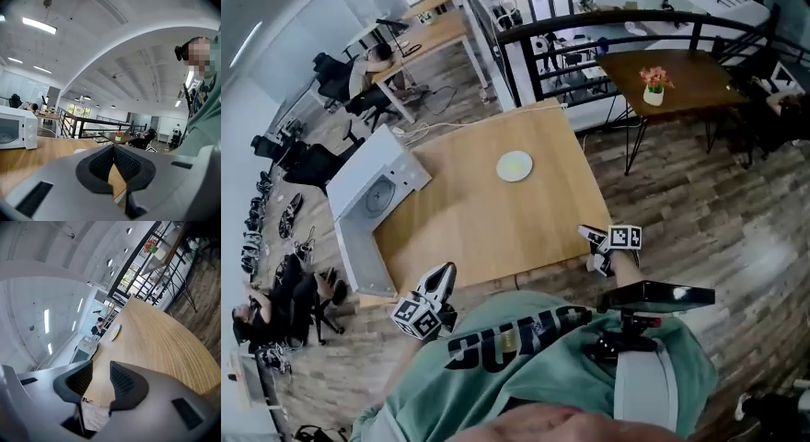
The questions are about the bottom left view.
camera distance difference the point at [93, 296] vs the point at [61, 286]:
8.3 feet.
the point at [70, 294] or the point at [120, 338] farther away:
The point at [70, 294].
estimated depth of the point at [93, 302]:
17.7 feet.
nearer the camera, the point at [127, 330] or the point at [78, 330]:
The point at [127, 330].
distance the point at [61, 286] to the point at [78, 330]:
16.2 feet.
